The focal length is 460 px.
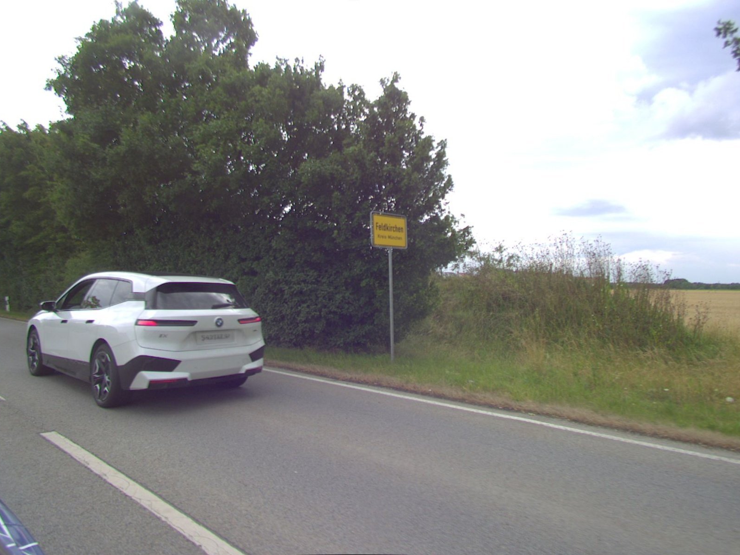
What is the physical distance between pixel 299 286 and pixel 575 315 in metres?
7.66

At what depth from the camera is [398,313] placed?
1061cm

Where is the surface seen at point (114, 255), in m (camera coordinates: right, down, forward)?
(-9.02, -0.75, 16.03)

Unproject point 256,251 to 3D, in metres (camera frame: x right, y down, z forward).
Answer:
(-2.84, -0.63, 11.51)

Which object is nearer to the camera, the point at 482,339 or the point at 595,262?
the point at 482,339

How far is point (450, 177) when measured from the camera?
9595 mm

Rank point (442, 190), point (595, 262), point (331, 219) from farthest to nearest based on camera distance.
point (595, 262) → point (331, 219) → point (442, 190)

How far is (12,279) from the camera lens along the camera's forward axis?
26.2m

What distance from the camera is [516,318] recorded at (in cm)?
1361

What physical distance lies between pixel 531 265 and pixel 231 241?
999 cm

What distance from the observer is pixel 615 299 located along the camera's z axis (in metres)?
13.1

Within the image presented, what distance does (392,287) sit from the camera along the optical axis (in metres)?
10.6

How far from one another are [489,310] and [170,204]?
9.77 m

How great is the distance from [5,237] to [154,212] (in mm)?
14647

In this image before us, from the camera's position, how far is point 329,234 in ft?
39.7

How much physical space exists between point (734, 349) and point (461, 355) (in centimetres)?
648

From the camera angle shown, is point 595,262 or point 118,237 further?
point 118,237

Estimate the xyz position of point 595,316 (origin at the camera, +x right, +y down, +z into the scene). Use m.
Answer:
(5.54, 0.93, 11.52)

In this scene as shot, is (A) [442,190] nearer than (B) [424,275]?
Yes

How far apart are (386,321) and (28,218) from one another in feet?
66.4

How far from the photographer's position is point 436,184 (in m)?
10.2

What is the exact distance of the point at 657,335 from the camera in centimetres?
1227

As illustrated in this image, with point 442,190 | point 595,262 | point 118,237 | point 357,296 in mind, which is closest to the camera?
point 442,190
